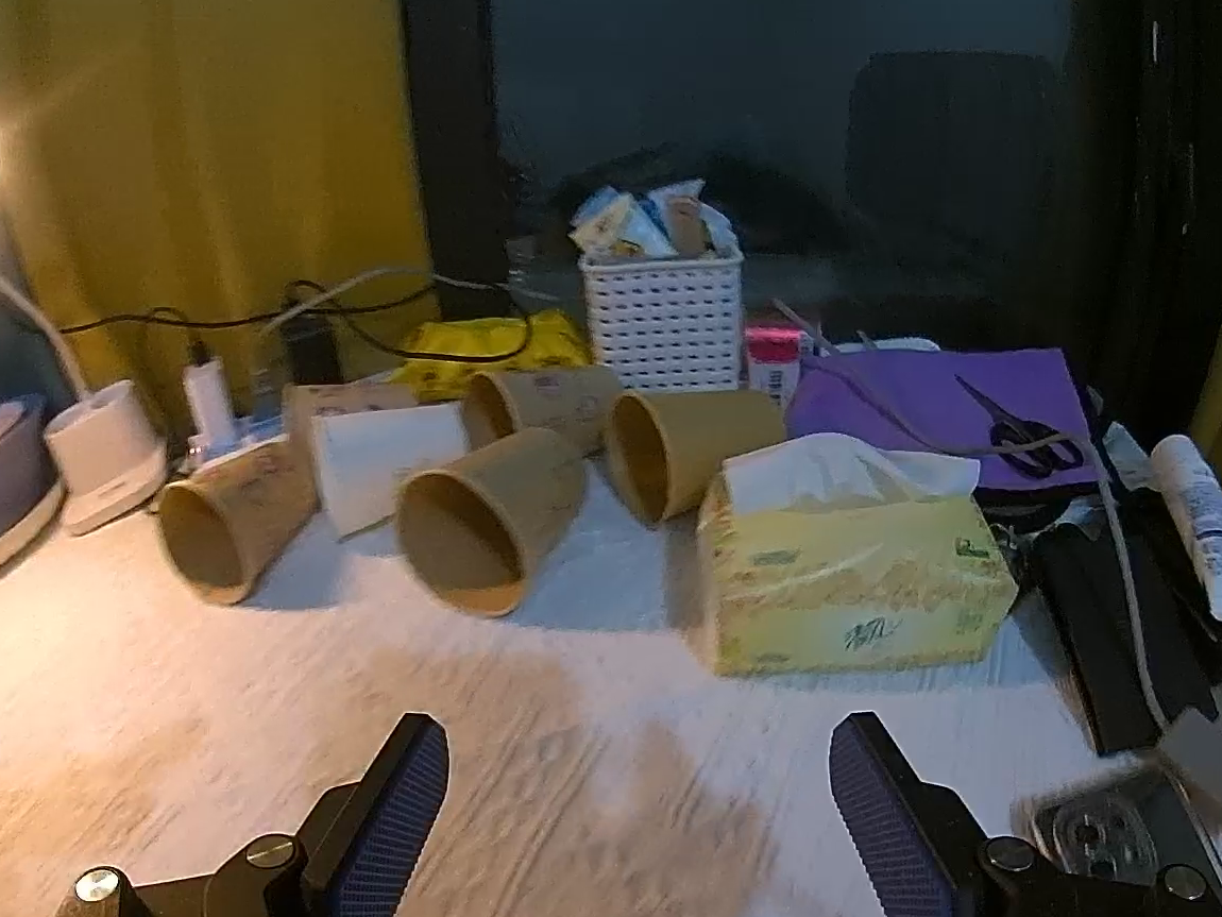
Width of the brown paper cup at (x=471, y=554) please. Report lengths in cm. Roughly is fine.
Answer:
7 cm.
which of the brown paper cup at (x=471, y=554) and the white basket does the camera see from farther away
Answer:
The white basket.
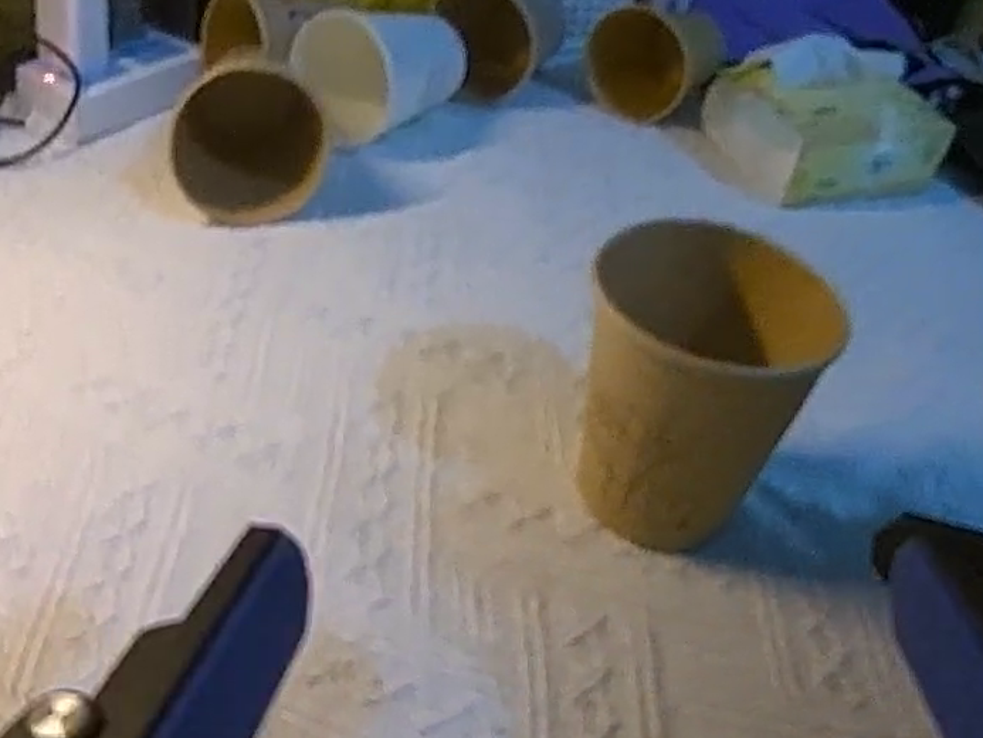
which of the brown paper cup at (x=681, y=311) and the yellow tissue box at (x=870, y=138) does the camera see from farther away
Answer:
The yellow tissue box.
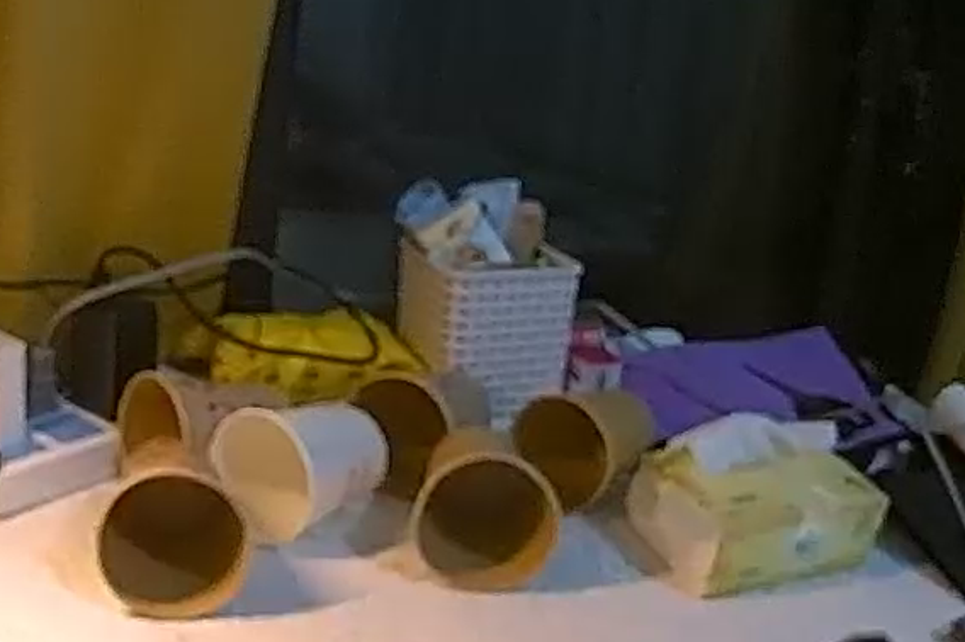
which of the brown paper cup at (x=490, y=512) and the white basket does the camera see from farther away
Answer:
The white basket.
